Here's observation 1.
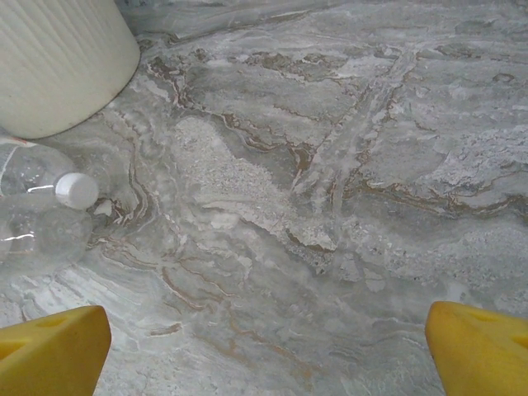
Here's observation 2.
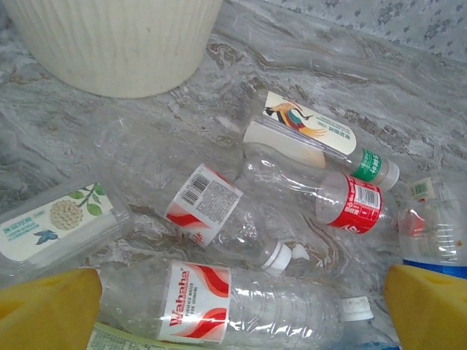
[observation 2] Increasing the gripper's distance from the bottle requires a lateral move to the left.
